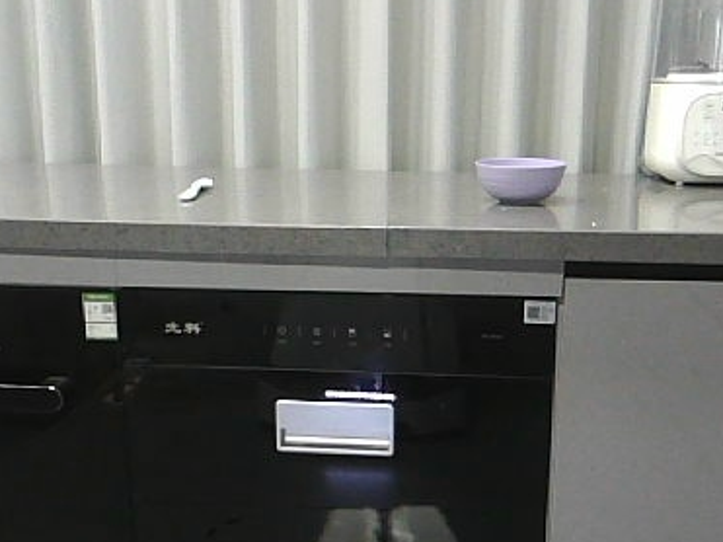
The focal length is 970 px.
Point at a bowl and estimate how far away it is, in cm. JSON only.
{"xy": [511, 178], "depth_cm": 138.0}
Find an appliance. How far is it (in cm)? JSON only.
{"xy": [714, 96], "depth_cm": 155.4}
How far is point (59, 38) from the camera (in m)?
1.87
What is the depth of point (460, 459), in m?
1.33
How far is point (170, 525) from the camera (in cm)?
140.3
